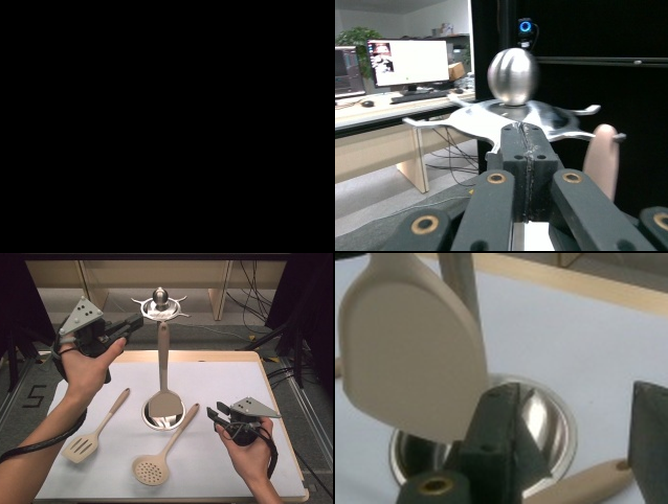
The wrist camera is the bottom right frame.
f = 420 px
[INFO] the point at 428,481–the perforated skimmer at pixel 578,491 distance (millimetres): 211
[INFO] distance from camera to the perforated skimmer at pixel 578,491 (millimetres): 265
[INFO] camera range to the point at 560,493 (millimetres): 264
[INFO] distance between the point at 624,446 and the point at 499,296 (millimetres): 257
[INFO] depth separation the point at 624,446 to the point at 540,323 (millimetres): 138
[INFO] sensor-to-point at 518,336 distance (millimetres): 432
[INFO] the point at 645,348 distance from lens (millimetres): 403
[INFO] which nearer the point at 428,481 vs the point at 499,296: point at 428,481
